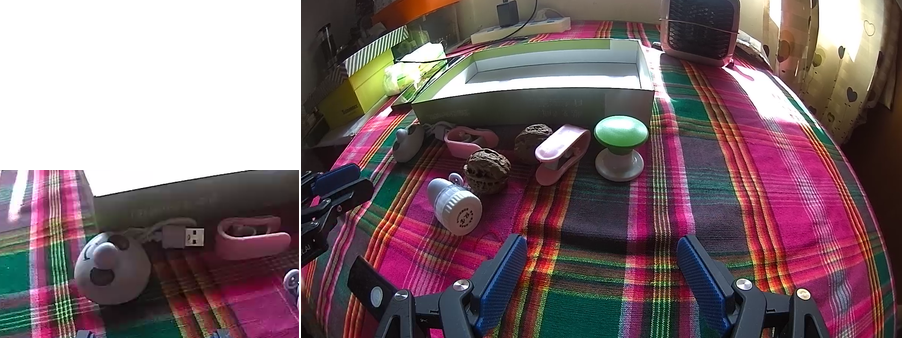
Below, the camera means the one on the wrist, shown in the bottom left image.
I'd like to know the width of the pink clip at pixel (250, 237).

about 2.8 centimetres

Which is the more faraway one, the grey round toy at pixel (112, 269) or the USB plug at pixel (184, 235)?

the USB plug

